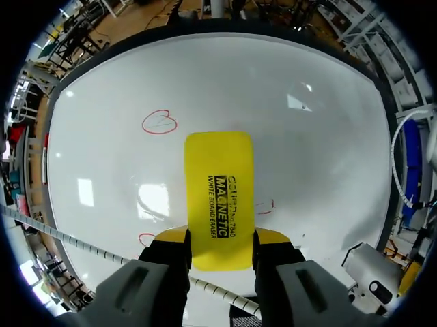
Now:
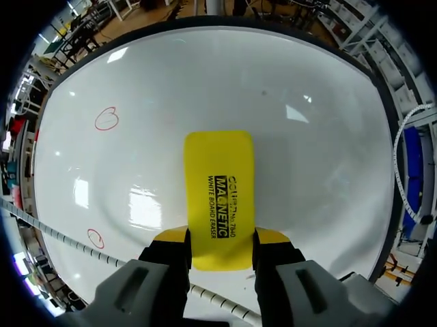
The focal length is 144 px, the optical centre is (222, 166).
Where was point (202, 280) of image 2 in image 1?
hidden
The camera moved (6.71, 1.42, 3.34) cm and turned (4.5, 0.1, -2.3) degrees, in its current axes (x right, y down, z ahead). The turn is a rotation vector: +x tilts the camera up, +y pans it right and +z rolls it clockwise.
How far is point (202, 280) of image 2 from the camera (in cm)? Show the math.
Same point in image 1: hidden, so can't triangulate
Depth by eye ~ 11.6 cm
